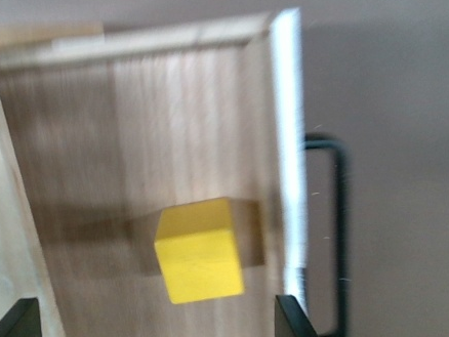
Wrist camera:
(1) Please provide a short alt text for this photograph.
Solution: A yellow block rests inside an open wooden drawer with a dark handle.
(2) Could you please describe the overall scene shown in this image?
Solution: The image looks down into an open drawer with a wood-grained interior, in which a single yellow block is lying. A dark, bar-shaped handle is attached to the front of the drawer on the right, above a plain greyish-brown surface. Dark tips, apparently those of a gripper, are visible along the bottom edge, and the picture is slightly blurred.
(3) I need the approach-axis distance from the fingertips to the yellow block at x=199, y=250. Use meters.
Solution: Roughly 0.084 m
